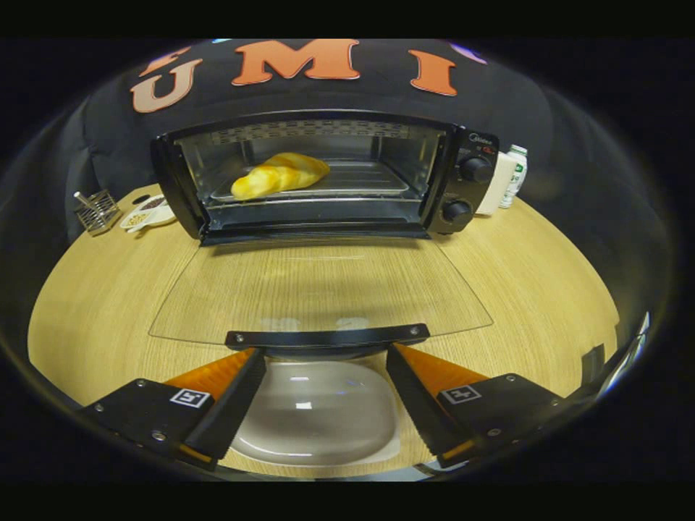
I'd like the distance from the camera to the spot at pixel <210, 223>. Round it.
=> 27 centimetres
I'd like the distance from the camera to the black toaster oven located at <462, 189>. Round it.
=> 25 centimetres
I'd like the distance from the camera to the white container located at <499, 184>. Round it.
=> 36 centimetres
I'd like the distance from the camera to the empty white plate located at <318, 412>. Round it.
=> 14 centimetres
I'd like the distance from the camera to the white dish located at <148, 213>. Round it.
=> 36 centimetres
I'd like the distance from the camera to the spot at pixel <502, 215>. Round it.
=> 45 centimetres
